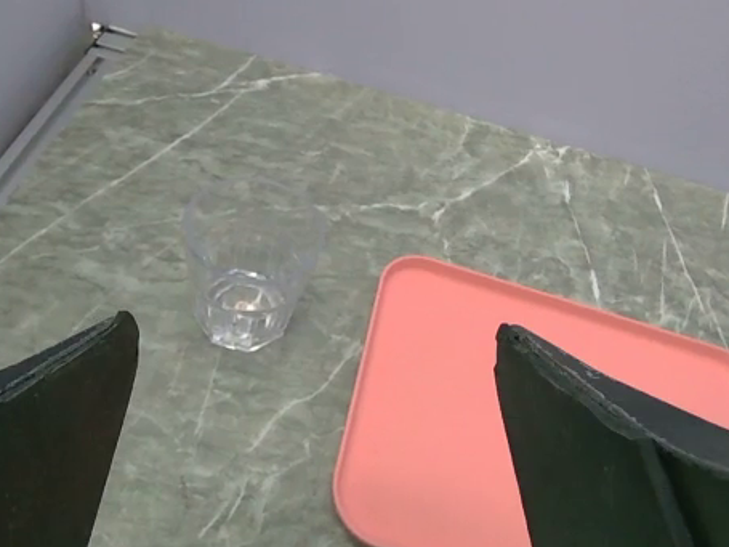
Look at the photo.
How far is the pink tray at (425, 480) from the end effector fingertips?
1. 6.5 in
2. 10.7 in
2

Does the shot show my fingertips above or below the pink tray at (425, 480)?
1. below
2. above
2

